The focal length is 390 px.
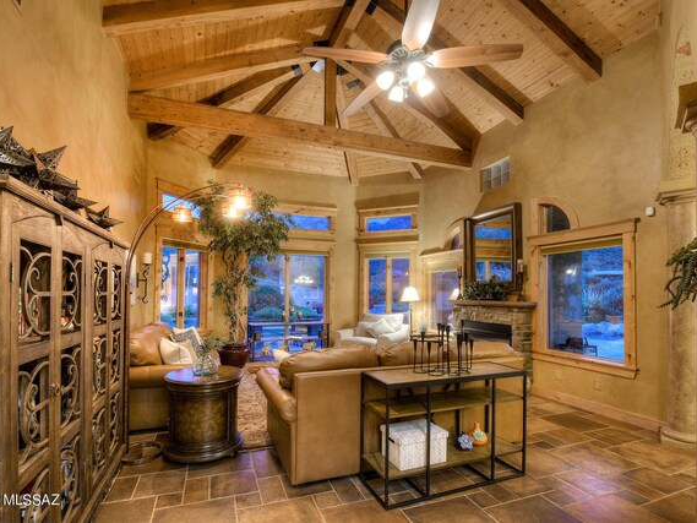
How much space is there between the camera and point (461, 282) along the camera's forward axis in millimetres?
7162

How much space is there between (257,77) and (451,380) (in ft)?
18.5

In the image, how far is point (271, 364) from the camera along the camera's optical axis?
24.9ft

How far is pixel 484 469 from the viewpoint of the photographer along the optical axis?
321cm

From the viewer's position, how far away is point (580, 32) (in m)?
4.69

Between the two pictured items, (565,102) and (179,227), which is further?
(179,227)

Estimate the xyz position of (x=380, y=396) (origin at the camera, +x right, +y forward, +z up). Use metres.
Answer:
(0.25, 3.05, -1.05)

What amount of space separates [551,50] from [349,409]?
4.93 m

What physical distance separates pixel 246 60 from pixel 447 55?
120 inches

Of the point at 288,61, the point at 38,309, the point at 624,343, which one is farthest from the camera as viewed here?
the point at 288,61

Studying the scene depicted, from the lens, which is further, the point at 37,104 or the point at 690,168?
the point at 690,168

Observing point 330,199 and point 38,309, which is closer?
point 38,309

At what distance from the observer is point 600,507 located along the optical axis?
2.70 meters

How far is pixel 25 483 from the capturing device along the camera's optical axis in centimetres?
152

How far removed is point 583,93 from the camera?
16.5ft

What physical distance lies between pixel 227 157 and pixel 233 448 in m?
5.83

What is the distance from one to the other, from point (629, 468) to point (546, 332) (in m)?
2.34

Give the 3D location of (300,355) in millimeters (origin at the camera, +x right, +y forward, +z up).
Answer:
(-371, 3031, -733)

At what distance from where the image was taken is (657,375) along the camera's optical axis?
4164mm

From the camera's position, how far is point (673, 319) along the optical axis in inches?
150

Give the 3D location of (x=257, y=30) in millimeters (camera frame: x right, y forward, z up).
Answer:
(-1180, 5077, 3010)

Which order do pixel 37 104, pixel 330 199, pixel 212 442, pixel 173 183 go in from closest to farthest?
pixel 37 104
pixel 212 442
pixel 173 183
pixel 330 199

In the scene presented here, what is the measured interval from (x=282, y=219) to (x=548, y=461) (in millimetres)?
5349
